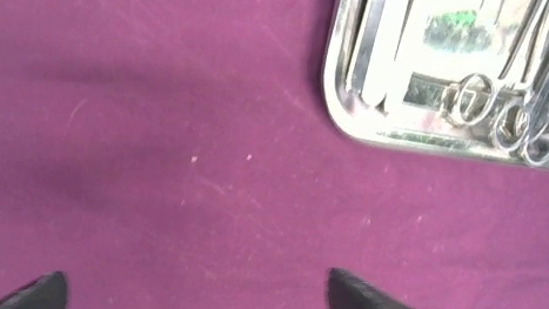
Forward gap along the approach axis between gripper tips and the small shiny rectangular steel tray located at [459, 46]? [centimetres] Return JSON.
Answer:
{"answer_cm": 13.3}
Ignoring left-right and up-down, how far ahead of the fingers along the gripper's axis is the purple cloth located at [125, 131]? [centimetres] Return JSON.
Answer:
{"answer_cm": 7.5}
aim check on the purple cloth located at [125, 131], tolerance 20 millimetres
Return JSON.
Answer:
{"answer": false}
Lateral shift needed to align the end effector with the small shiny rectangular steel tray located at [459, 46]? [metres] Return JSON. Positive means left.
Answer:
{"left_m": -0.130}
